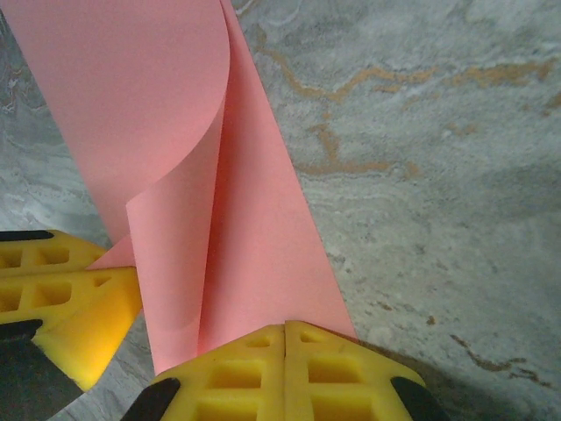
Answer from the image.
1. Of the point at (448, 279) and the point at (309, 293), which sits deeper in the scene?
the point at (309, 293)
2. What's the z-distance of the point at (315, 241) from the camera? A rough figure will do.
0.08 meters
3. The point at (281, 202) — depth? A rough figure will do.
0.08 meters
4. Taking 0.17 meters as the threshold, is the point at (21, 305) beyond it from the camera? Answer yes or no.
no
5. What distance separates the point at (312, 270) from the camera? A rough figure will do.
0.08 meters
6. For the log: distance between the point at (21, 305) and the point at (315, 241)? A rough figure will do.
0.09 meters
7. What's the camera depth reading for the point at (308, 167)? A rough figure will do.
0.07 meters
